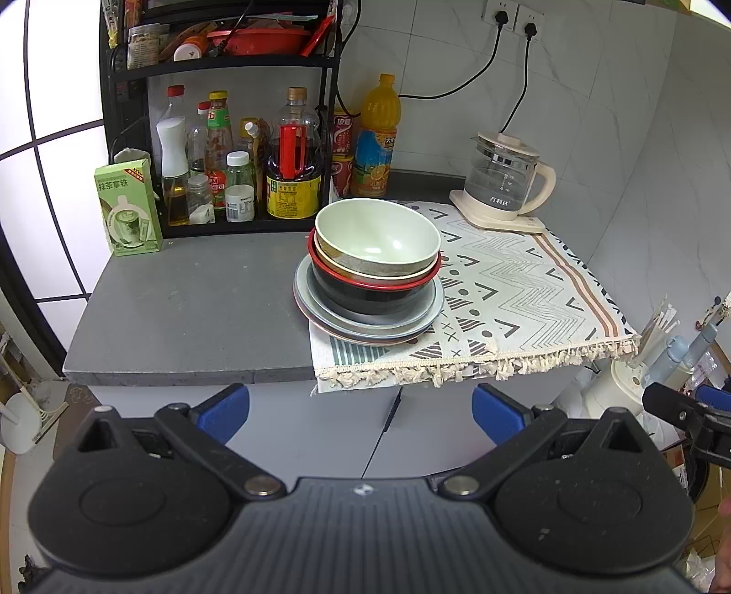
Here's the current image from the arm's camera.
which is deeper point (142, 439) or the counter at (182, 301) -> the counter at (182, 301)
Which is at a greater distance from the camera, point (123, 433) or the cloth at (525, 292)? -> the cloth at (525, 292)
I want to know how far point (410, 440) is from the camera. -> about 65.2 centimetres
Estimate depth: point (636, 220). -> about 90.5 centimetres
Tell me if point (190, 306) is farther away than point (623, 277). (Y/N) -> N
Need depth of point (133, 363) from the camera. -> about 34.7 centimetres
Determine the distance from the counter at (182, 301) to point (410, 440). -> about 50.2 centimetres
